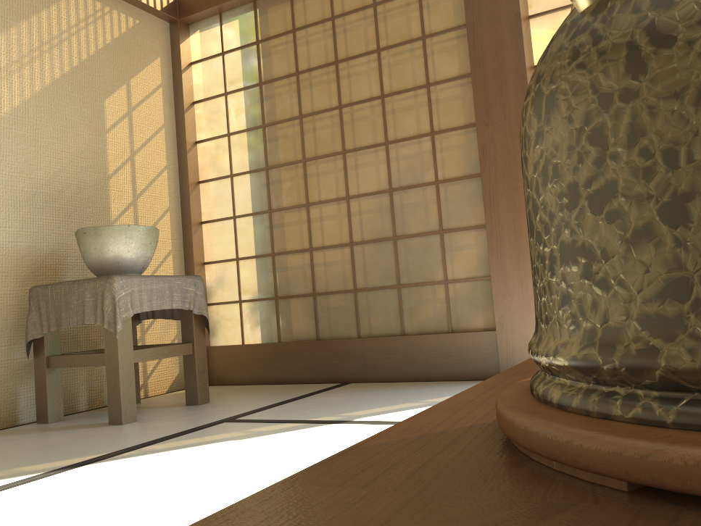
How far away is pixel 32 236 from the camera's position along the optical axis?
300 cm

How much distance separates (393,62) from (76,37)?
1.65 metres

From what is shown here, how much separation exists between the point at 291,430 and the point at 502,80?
6.15 ft

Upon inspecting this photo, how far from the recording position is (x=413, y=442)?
0.23 metres

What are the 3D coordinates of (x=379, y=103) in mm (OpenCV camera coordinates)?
(153, -841, 3377)

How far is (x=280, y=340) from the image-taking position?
11.9 ft

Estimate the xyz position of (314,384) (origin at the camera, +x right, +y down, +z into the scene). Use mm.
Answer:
(-189, 634, 3362)

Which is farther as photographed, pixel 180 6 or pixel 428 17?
pixel 180 6

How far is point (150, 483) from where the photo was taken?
1.57 m

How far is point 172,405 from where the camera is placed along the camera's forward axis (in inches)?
118

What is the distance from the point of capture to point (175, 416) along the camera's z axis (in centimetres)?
265

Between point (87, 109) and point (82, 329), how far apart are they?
44.9 inches

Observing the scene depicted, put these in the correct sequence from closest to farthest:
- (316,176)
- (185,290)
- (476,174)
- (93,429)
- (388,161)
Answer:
1. (93,429)
2. (185,290)
3. (476,174)
4. (388,161)
5. (316,176)

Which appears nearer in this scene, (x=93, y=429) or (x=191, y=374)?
(x=93, y=429)

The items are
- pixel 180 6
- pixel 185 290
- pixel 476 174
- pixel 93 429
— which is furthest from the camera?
pixel 180 6

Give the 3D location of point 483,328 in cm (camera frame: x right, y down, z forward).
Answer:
(64, 32, 309)

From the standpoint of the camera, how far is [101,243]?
2752 millimetres

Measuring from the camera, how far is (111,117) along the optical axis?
11.4 ft

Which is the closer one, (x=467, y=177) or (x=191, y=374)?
(x=191, y=374)

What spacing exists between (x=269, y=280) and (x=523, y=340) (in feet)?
4.89

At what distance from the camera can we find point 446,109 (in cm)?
320

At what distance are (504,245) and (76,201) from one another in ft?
6.93

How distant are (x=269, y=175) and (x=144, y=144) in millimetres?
731
